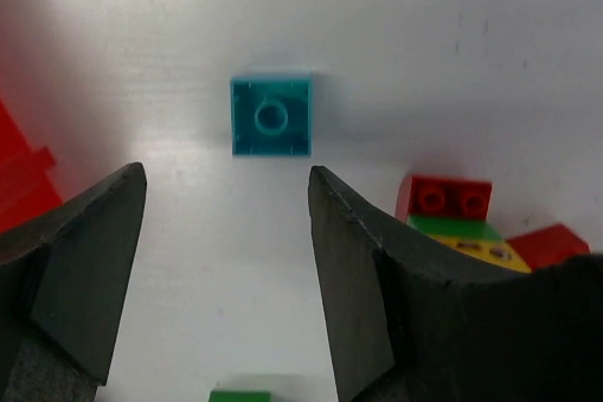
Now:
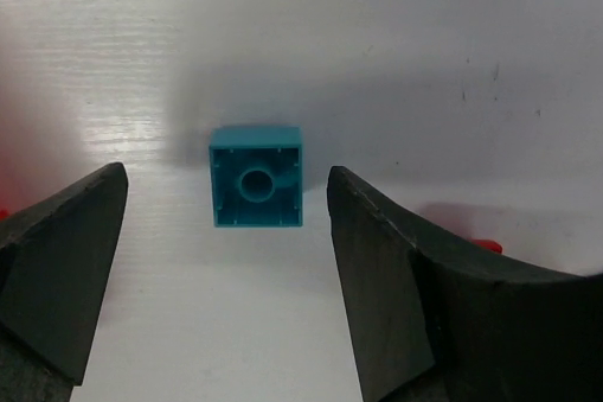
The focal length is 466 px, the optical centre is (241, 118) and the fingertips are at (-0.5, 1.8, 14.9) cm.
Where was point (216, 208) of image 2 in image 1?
[234, 137]
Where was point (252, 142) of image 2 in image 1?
[268, 80]
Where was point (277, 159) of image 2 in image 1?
[290, 95]
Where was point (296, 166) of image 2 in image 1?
[306, 102]
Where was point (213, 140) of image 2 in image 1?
[234, 78]
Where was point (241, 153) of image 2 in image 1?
[257, 89]
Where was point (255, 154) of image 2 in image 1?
[270, 90]
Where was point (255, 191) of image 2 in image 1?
[269, 124]
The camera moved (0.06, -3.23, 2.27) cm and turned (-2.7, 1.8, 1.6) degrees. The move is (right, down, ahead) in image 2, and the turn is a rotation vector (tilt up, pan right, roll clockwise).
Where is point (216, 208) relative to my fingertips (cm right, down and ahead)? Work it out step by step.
Match in image 1: (234, 137)
Lens distortion: small
With the camera's turn undone = (234, 137) rotated by (2.7, -1.8, -1.6) degrees = (220, 115)
Parallax in y = 115 - 208 = -93 px
Pixels from centre = 115 - 118 = -3 px
Depth = (focal length * move down - pixels from centre * move ahead) / parallax = (466 * (-3.23) - (-3) * 2.27) / (-93) = (-1505.18 - (-6.81)) / (-93) = -1498.37 / (-93) = 16.1 cm
Right of the camera = (x - centre x) * depth / focal length = (216 - 241) * 16.1 / 466 = -0.9 cm
Down from the camera = (y - centre y) * depth / focal length = (208 - 118) * 16.1 / 466 = 3.1 cm
From the fingertips = (right, down, depth) - fingertips = (-0.9, 3.1, 16.1) - (-0.5, 1.8, 14.9) = (-0.4, 1.3, 1.2) cm
Would closing now pinch that exact spot? maybe
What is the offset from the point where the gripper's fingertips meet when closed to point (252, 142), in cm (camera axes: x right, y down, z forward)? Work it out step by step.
Match in image 1: (268, 80)
Lens distortion: small
With the camera's turn undone = (268, 80) rotated by (2.7, -1.8, -1.6) degrees = (252, 57)
Parallax in y = 57 - 142 = -85 px
Pixels from centre = 57 - 118 = -61 px
Depth = (focal length * move down - pixels from centre * move ahead) / parallax = (466 * (-3.23) - (-61) * 2.27) / (-85) = (-1505.18 - (-138.47)) / (-85) = -1366.71 / (-85) = 16.1 cm
Right of the camera = (x - centre x) * depth / focal length = (252 - 241) * 16.1 / 466 = 0.4 cm
Down from the camera = (y - centre y) * depth / focal length = (142 - 118) * 16.1 / 466 = 0.8 cm
From the fingertips = (right, down, depth) - fingertips = (0.4, 0.8, 16.1) - (-0.5, 1.8, 14.9) = (0.9, -1.0, 1.2) cm
Would closing now pinch that exact spot? no
